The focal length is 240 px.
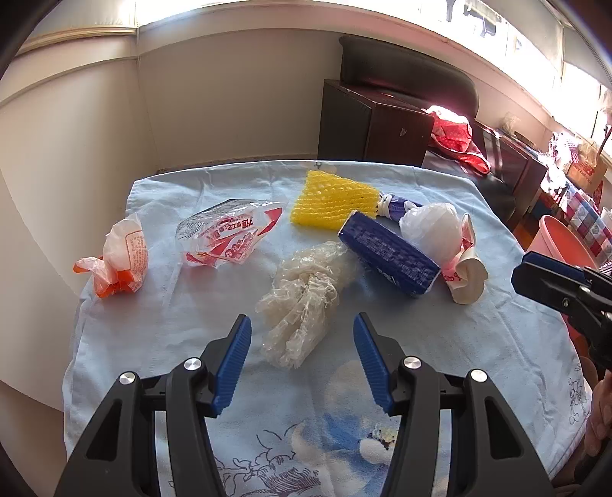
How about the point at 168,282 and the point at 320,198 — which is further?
the point at 320,198

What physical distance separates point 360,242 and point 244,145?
4.068 feet

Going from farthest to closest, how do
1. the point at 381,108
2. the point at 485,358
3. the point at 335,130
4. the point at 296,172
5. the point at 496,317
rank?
1. the point at 335,130
2. the point at 381,108
3. the point at 296,172
4. the point at 496,317
5. the point at 485,358

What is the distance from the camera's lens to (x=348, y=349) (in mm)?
148

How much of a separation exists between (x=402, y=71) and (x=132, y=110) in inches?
50.47

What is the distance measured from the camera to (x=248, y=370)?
135 mm

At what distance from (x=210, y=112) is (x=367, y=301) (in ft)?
4.026

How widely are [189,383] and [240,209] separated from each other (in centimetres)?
13.5

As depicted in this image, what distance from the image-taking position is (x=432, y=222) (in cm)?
16.6

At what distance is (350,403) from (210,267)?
0.150 metres

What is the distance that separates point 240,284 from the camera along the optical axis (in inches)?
7.06

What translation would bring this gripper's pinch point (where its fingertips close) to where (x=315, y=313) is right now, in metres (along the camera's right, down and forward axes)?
(0.007, -0.005, -0.006)

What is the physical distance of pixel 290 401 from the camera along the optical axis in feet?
0.403

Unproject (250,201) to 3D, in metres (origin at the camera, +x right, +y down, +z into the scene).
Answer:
(-0.043, -0.046, 0.182)

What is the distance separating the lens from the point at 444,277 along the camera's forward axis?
0.178 metres

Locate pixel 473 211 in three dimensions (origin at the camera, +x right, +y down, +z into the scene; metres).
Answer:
(0.245, -0.069, 0.271)

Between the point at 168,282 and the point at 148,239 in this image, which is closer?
the point at 168,282

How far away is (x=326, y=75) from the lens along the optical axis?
90.1 cm

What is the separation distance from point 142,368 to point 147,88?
1.307 m

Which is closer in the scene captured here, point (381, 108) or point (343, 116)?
point (381, 108)

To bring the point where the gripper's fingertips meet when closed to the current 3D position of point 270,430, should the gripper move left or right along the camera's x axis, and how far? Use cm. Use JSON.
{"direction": "left", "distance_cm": 1.9}

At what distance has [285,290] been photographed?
13.5cm

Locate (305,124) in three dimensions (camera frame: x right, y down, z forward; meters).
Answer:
(0.007, -0.723, 1.121)

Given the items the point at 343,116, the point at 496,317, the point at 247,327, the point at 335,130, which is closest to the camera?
the point at 247,327

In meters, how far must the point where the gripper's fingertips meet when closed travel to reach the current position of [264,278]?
0.065

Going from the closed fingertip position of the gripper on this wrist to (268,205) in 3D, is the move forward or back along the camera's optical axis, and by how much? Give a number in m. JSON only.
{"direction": "forward", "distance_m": 0.048}

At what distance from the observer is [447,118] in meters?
0.678
